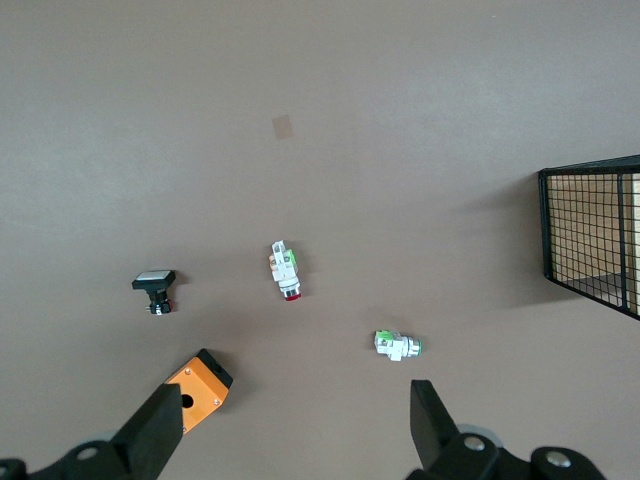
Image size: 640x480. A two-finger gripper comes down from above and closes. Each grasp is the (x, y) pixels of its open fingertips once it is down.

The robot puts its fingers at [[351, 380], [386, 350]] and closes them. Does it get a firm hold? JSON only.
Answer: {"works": false, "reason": "finger_hits_object"}

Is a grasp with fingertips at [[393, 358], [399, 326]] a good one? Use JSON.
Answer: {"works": true}

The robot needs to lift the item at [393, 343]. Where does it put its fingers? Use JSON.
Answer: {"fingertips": [[376, 356], [411, 324]]}

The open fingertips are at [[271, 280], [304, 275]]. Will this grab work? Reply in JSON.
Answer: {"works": true}

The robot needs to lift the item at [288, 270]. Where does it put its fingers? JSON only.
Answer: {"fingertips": [[267, 273], [304, 266]]}

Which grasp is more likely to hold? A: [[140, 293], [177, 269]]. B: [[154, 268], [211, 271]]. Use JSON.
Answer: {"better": "A", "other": "slips"}

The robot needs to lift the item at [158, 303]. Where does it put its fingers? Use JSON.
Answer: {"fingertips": [[154, 263], [160, 320]]}

